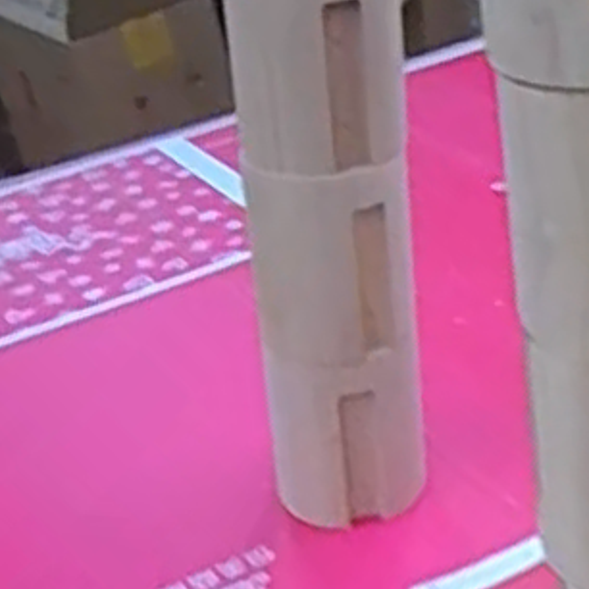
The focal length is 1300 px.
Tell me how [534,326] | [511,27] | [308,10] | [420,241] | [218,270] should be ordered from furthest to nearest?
[218,270] > [420,241] > [308,10] > [534,326] > [511,27]

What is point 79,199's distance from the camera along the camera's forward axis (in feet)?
3.843

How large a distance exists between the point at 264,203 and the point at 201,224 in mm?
455

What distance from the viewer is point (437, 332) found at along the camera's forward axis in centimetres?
82.7

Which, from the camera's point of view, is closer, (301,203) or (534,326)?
(534,326)

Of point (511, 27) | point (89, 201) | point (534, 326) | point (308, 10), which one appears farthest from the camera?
point (89, 201)

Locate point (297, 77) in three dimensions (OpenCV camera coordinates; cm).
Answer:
(0.1, -9.8, 58.6)

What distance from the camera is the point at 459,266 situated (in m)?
0.820

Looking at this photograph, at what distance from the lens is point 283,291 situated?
0.642 m

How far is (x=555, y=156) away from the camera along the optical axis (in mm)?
409

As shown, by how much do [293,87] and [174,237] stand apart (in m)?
0.480

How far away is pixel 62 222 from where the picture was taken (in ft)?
3.700

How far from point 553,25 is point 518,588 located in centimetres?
33.1

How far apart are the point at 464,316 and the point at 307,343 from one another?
21.2 centimetres

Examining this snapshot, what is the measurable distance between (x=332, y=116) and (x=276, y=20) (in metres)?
0.051

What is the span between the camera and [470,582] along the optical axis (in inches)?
24.52

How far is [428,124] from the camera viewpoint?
0.800 meters

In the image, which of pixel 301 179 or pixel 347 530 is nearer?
pixel 301 179

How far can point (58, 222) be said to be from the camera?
1.132 metres

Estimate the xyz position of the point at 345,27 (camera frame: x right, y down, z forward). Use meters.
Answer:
(0.023, -0.120, 0.579)

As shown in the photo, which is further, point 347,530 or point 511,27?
point 347,530

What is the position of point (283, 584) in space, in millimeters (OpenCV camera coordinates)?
(-5, 143, 658)

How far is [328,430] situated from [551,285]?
0.247 meters
